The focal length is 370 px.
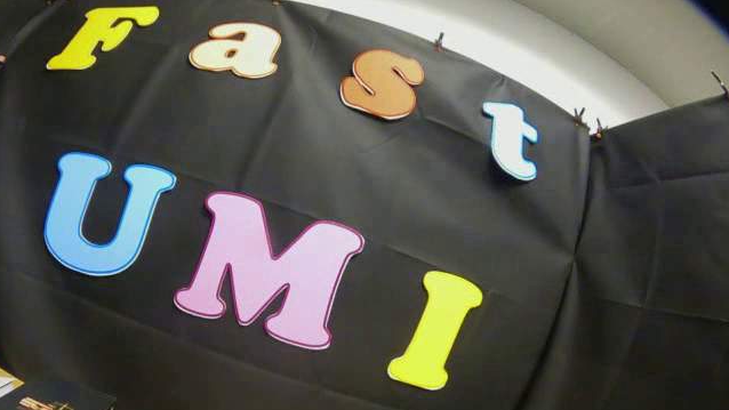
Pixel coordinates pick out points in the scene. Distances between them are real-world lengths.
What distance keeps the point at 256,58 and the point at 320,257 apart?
0.621 meters

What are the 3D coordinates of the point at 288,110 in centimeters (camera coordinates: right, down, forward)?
(-17.0, -27.1, 87.8)

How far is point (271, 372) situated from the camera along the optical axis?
2.340 ft

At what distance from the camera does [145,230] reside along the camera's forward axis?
730mm

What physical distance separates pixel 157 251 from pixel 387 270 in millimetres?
520

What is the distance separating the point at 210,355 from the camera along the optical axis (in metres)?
0.692

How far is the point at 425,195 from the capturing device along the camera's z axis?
909mm

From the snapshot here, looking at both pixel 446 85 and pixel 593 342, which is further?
pixel 446 85

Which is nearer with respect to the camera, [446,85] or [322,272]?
[322,272]

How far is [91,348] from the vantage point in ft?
2.046

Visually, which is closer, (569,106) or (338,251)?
(338,251)

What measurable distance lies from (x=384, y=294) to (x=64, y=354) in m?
0.788

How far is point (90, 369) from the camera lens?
60.7 centimetres

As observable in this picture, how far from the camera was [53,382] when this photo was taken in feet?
1.435

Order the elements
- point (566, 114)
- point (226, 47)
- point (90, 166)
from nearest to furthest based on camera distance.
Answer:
point (90, 166), point (226, 47), point (566, 114)

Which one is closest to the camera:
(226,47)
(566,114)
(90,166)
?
(90,166)

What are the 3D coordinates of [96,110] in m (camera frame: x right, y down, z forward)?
(-0.654, -0.336, 0.770)

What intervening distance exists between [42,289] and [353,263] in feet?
2.483

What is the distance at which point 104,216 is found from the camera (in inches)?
28.17

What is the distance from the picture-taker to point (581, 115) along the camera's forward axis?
3.816ft

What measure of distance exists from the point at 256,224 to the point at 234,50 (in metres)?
0.562

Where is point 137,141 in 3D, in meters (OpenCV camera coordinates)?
(-0.521, -0.209, 0.776)

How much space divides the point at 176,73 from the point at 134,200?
1.327ft
